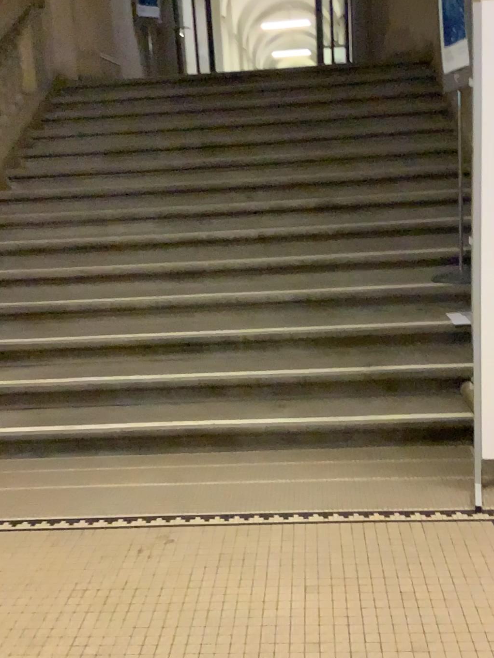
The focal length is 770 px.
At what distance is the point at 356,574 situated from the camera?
8.71ft

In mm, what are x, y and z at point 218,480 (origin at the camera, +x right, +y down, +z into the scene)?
(-128, 681, 3500)

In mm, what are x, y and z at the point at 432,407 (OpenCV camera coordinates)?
(915, 389, 3819)

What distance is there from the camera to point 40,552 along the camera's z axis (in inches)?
115

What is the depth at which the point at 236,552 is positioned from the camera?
9.38 ft

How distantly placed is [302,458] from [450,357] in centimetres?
107

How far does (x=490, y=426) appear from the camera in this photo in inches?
126

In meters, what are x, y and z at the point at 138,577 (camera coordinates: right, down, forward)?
(-0.38, 0.87, 2.73)

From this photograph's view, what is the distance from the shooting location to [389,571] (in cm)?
266

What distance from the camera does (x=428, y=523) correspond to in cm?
297

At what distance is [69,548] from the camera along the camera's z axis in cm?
293

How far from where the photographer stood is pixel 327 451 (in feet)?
12.4

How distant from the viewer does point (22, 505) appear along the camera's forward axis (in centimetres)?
335
